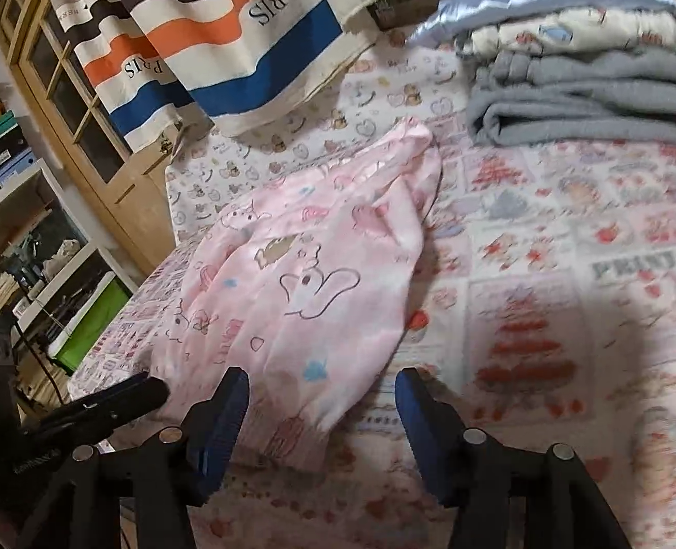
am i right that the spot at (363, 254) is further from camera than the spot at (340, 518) yes
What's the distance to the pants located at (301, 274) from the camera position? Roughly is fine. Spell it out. eighteen centimetres
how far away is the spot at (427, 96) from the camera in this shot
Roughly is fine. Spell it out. forty-two centimetres
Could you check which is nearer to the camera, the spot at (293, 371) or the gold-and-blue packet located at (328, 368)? not in this picture
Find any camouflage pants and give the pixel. not in view
